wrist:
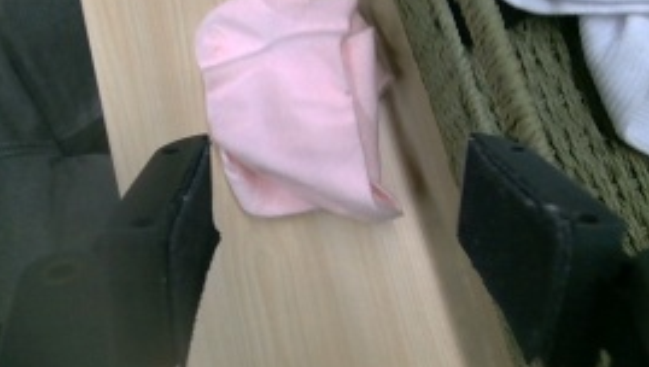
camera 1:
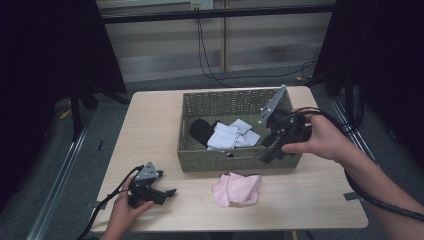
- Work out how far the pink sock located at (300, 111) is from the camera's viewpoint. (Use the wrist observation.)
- About 28 centimetres.
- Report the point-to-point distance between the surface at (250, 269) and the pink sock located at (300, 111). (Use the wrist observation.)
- ~9 centimetres
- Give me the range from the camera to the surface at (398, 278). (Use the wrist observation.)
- Depth: 29 centimetres.
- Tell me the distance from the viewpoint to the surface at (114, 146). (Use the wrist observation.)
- Estimated at 30 centimetres.
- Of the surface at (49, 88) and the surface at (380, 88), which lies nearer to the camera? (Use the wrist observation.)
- The surface at (380, 88) is closer to the camera.
